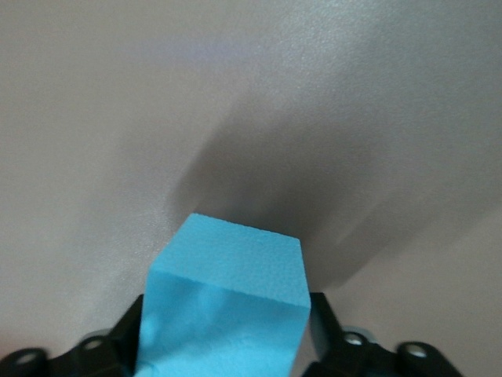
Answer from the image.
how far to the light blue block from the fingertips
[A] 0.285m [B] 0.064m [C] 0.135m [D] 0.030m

B

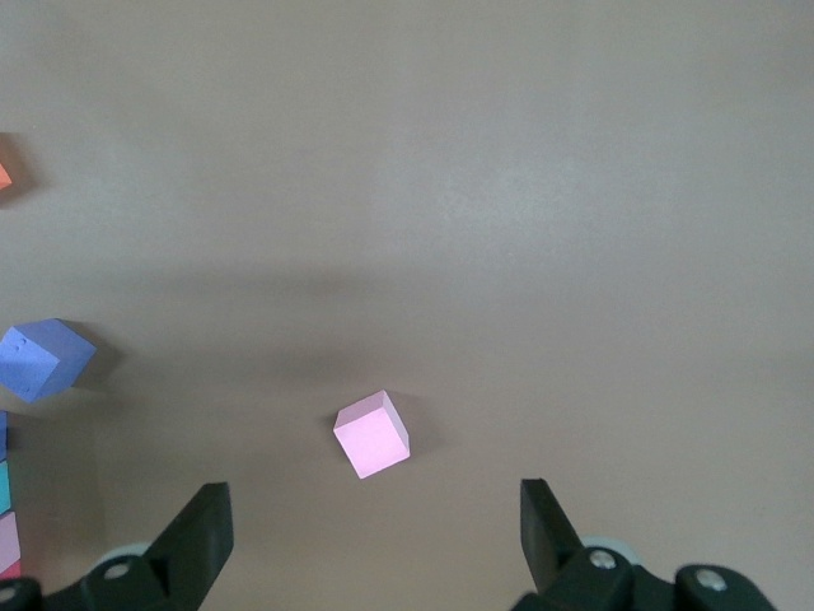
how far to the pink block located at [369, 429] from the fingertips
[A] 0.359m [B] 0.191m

A

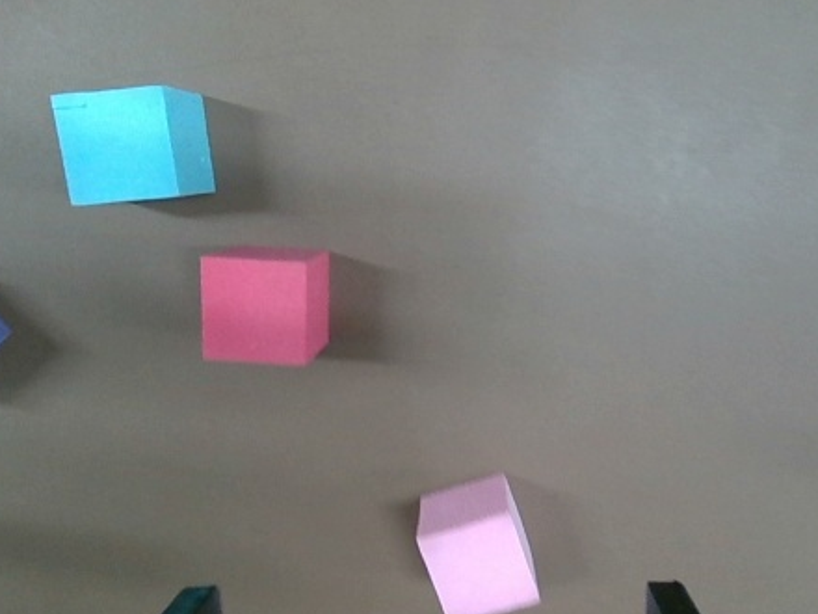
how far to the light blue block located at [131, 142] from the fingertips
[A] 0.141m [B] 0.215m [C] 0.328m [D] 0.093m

C

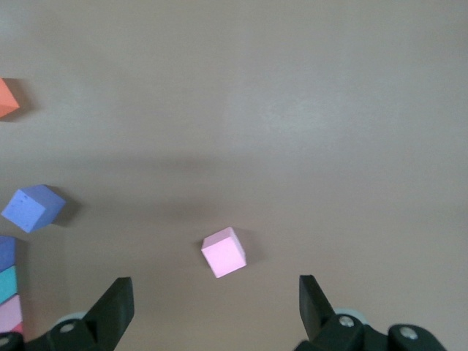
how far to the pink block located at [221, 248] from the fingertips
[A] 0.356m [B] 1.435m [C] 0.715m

A

